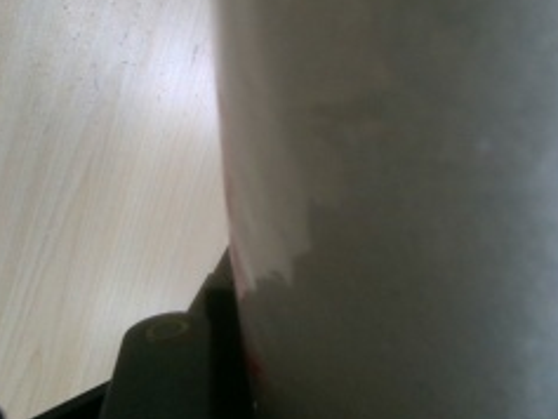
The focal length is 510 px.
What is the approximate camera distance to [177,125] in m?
0.33

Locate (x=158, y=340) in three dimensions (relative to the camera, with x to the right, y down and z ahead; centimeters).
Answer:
(-1.7, 1.8, 7.5)

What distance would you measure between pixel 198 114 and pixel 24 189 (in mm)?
153

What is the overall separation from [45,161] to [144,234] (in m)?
0.11

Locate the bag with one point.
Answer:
(467, 208)

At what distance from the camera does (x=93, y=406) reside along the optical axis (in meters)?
0.07

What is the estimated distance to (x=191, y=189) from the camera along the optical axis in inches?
15.24

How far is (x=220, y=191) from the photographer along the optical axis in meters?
0.44

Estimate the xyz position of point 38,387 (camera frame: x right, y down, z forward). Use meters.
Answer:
(-0.122, 0.092, 0.283)

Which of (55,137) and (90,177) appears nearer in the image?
(55,137)

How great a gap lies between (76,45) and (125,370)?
191 mm

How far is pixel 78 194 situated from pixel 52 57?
6.9 centimetres

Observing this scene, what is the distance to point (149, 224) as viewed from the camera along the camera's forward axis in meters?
0.34

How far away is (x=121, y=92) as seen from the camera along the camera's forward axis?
26.6cm

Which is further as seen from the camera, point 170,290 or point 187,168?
point 170,290

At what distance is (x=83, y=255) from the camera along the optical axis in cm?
28.2

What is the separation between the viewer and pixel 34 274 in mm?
249

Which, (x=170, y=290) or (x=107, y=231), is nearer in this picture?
(x=107, y=231)
